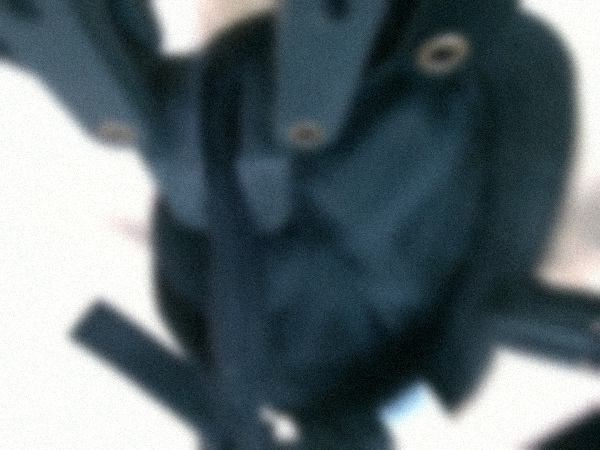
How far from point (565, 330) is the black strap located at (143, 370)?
about 17.3cm
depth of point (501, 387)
about 30.9cm
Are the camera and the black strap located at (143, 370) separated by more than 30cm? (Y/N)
N
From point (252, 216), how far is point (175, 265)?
about 4.4cm
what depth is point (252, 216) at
about 9.6cm
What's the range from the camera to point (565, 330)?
about 16.8cm
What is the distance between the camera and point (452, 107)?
about 14.6cm
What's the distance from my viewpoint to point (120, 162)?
about 15.3cm
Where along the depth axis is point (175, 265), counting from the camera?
about 12.6cm
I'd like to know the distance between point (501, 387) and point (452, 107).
about 24.7cm
